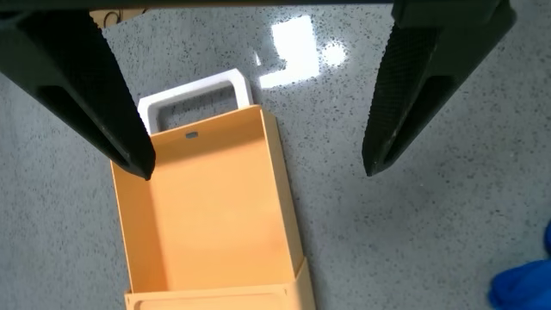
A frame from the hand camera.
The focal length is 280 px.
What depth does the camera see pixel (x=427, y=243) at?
11.8 inches
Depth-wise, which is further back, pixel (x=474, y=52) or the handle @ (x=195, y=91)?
The handle @ (x=195, y=91)
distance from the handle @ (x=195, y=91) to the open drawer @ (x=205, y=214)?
6.1 inches
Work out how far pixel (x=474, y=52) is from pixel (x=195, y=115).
13.3 inches
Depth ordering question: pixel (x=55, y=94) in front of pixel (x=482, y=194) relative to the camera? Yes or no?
Yes
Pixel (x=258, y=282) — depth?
13.3 inches
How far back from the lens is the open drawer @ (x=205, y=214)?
14.1 inches
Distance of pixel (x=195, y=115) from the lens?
14.3 inches
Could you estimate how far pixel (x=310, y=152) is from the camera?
12.9 inches
